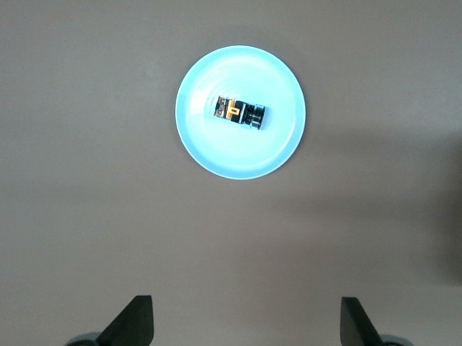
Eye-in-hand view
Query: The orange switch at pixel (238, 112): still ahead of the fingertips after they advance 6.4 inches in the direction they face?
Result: yes
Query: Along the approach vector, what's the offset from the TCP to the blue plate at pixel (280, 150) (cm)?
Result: 32.1 centimeters
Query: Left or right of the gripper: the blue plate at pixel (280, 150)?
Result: right
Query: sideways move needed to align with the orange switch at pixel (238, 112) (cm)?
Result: 2.8 centimeters left
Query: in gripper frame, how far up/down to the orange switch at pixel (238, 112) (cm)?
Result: 14.9 centimeters up
